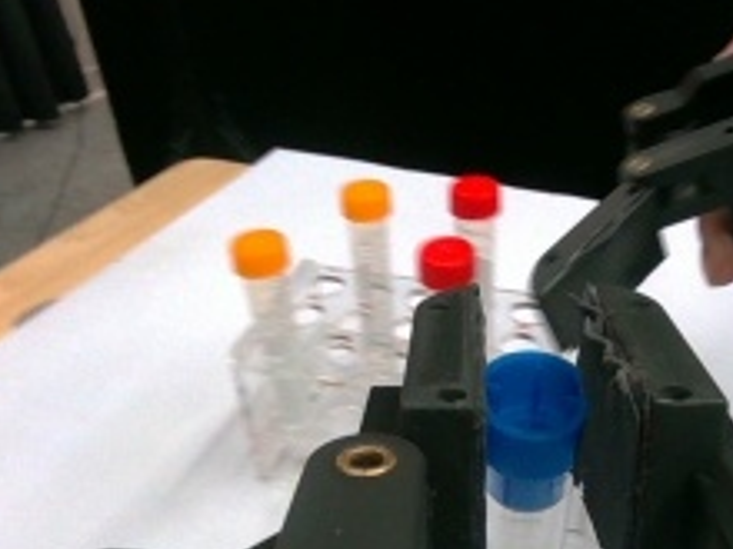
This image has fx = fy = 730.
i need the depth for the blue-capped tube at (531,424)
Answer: approx. 9.0 cm
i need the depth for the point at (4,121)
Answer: approx. 239.1 cm
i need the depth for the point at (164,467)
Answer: approx. 35.2 cm
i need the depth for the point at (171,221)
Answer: approx. 60.2 cm
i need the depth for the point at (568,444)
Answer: approx. 8.8 cm
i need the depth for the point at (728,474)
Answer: approx. 6.2 cm
